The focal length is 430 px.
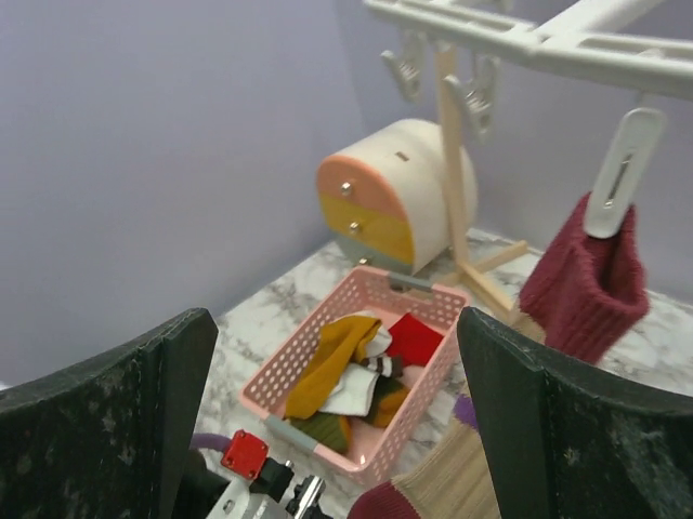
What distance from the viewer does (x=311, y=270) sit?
87.8cm

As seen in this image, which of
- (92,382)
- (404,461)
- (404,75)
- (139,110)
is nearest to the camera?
(92,382)

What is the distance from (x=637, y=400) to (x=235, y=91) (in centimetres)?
79.5

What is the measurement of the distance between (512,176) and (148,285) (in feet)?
2.211

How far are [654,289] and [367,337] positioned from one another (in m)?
0.455

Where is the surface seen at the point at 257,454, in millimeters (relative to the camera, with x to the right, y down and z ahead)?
(-45, 93, 205)

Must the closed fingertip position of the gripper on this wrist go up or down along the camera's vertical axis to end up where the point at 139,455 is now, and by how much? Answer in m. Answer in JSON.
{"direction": "down", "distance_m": 0.025}

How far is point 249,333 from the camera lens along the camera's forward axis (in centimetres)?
77.0

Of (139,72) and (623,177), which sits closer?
(623,177)

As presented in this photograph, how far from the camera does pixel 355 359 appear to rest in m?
0.585

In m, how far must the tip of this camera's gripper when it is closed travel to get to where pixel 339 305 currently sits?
0.549

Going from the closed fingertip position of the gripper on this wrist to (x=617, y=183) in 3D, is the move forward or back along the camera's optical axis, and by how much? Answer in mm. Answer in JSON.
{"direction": "forward", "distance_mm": 25}

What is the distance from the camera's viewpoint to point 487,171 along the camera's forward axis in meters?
0.766

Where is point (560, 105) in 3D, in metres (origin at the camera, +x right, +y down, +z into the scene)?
(0.302, -0.226, 0.604)

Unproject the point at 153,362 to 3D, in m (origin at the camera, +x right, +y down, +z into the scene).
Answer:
(-0.048, 0.025, 0.103)

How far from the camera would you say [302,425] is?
0.540m

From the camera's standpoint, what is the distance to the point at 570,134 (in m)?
0.617

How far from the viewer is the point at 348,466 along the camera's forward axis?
0.448 m

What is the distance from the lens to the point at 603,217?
17.7 centimetres

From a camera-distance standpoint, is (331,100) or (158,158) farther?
(331,100)

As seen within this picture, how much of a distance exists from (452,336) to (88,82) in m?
0.627

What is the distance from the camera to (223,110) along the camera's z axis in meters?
0.745

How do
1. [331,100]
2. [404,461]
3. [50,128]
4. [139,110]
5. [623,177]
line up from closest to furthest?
[623,177] → [404,461] → [50,128] → [139,110] → [331,100]

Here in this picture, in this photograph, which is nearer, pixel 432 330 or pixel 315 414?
pixel 315 414

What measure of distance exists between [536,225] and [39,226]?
2.638 feet

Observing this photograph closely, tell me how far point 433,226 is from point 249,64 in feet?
1.430

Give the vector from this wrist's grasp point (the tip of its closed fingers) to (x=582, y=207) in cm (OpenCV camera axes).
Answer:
(10.7, -4.4, 3.4)
